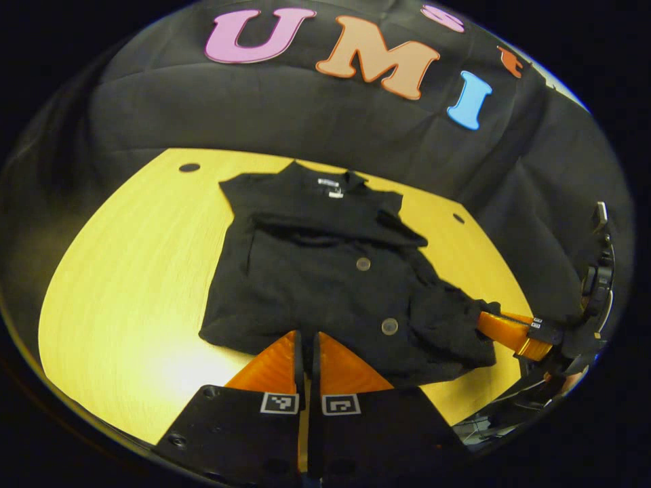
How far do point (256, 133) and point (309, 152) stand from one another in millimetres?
174

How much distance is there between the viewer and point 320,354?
0.362 ft

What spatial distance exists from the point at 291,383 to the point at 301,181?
42.4 cm

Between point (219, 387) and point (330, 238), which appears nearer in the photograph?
point (219, 387)

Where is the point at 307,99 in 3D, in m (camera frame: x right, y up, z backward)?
(-0.042, 0.456, -0.471)

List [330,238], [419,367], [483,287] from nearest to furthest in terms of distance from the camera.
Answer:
[419,367]
[330,238]
[483,287]

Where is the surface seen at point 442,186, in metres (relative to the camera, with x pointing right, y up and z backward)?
(0.403, 0.222, -0.637)

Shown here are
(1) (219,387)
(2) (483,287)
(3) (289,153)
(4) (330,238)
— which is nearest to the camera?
(1) (219,387)

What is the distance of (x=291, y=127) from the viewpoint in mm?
528

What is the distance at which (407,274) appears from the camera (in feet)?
1.001

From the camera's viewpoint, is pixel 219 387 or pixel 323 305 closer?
pixel 219 387

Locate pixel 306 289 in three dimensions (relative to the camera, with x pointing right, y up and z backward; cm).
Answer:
(-2.2, -6.0, -24.4)

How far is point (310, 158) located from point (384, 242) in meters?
0.429

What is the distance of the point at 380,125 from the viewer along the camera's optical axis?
534 mm

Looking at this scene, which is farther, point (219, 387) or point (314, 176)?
point (314, 176)

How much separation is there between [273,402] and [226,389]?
0.021 metres

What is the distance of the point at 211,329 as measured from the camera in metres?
0.169

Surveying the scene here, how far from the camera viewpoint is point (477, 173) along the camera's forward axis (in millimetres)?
566

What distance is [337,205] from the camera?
369mm

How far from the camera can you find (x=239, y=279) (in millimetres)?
222

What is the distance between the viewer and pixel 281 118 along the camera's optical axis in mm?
504

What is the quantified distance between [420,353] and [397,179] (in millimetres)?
604

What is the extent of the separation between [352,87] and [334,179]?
13.38 inches
